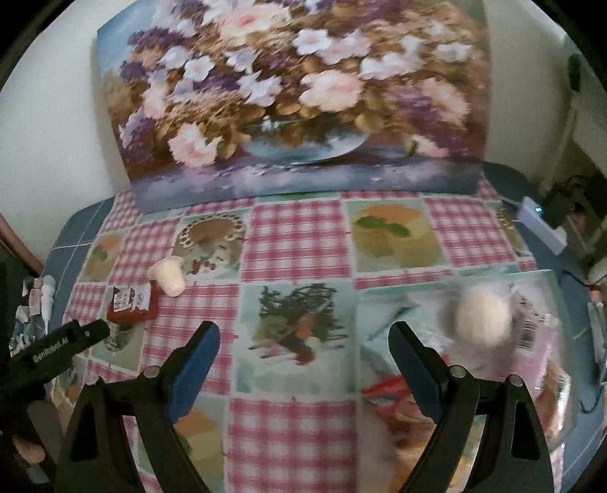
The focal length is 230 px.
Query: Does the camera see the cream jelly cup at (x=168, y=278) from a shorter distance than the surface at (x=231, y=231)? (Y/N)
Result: Y
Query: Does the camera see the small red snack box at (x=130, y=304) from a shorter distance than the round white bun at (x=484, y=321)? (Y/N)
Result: N
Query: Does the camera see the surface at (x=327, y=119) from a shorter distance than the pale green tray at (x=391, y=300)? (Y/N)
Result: N
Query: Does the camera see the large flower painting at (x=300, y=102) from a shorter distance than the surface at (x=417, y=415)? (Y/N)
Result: N
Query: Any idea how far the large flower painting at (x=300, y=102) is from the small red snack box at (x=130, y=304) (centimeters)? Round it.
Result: 33 centimeters
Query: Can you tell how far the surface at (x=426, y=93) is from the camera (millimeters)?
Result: 215 millimeters
